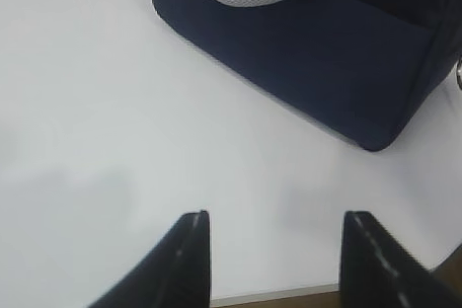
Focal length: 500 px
For the fingertips to be even with the lunch bag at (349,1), the arm must advance 176mm.
Compared with the fingertips, the lunch bag sits off to the side by 41mm right.
In end-effector coordinates, the vertical delta from the gripper's pointing axis to the lunch bag is 34mm up.
